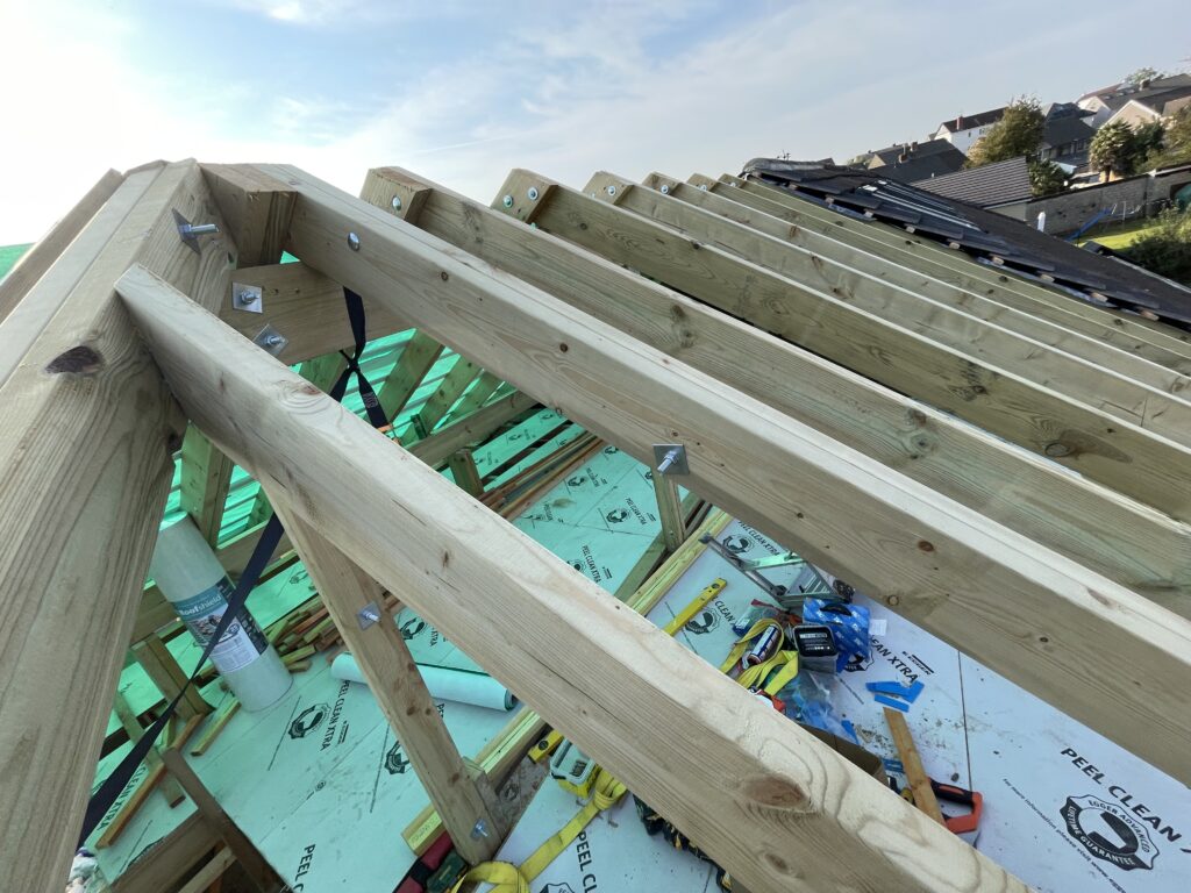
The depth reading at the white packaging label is 2.57 m.
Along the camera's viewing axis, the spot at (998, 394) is 1.74 m out.
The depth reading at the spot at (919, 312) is 2.04 m.
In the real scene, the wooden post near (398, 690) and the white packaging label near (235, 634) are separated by 1.01 m, point to point.
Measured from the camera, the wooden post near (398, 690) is 1.98 m away.
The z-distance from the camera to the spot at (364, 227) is 1.69 m.
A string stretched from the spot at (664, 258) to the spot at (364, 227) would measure 0.87 m.
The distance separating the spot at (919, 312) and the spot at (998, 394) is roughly 0.42 m.
